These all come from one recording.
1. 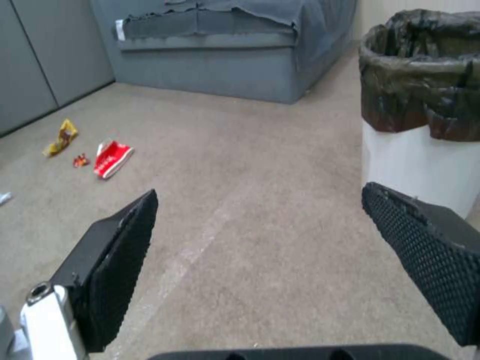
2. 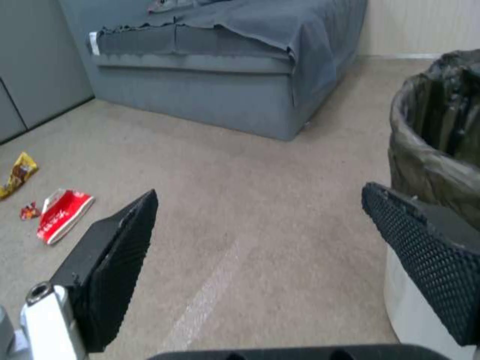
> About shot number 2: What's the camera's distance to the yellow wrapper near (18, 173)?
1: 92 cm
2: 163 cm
1: 92 cm
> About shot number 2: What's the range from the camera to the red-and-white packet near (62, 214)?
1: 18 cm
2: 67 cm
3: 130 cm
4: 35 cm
2: 67 cm
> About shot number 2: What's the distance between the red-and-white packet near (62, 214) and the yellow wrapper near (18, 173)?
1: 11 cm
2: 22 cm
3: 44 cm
3: 44 cm
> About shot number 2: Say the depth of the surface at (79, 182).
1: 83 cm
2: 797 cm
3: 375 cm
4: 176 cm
1: 83 cm
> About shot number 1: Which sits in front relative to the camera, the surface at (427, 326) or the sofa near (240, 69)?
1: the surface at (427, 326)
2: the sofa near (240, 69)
1: the surface at (427, 326)
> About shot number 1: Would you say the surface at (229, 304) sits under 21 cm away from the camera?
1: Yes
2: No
2: No
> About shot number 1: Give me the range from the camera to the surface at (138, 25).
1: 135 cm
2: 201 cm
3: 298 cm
1: 135 cm
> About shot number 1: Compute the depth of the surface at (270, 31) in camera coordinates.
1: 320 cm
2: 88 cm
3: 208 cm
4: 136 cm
2: 88 cm
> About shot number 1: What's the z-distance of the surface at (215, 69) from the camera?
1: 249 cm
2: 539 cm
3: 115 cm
3: 115 cm
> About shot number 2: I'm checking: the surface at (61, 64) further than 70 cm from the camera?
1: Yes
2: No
1: Yes
